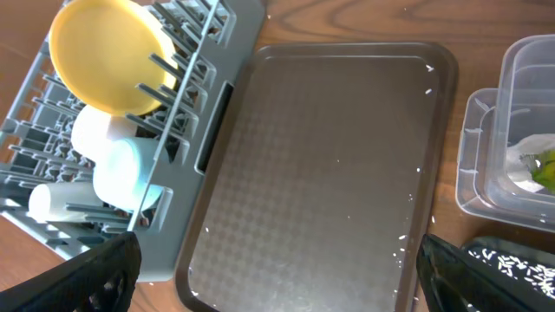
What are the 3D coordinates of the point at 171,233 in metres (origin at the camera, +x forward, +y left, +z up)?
(0.396, 0.147, -0.111)

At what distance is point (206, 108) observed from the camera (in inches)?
16.43

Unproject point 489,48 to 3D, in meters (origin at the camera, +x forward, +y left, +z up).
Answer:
(0.322, -0.248, 0.123)

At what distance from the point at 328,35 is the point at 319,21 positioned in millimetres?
35

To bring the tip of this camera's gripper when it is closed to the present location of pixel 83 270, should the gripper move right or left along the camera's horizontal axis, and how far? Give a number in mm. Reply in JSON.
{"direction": "left", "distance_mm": 48}

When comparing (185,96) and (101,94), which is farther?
(101,94)

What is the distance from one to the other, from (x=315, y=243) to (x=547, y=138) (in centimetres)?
25.0

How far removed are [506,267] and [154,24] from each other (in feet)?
1.86

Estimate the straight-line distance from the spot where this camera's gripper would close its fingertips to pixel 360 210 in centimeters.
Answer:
25.7

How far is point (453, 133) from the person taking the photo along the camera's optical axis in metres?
0.31

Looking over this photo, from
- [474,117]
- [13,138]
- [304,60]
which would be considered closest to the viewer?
[474,117]

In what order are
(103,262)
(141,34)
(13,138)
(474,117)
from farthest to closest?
(13,138) → (141,34) → (474,117) → (103,262)

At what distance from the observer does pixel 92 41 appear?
41.7 cm

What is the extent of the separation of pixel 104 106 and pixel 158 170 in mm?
157

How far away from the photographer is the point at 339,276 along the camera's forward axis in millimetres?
319

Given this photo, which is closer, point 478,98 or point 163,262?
point 478,98

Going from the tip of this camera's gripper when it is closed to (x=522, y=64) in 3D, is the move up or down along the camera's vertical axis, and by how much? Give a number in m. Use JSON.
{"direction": "up", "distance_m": 0.110}

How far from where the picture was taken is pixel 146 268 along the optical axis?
1.219 ft

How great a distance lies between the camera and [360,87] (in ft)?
1.23

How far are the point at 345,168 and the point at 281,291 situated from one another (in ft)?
0.56

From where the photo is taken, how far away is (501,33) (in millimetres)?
321

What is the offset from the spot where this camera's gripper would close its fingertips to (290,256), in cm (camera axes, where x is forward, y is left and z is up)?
(25.6, -1.9, -9.1)

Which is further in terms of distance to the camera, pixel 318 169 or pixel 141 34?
pixel 141 34

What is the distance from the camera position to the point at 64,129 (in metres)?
0.64

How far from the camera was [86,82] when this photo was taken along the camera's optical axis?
1.348ft

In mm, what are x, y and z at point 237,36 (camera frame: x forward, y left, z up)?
(445, 60, 187)

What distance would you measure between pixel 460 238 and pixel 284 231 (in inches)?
7.57
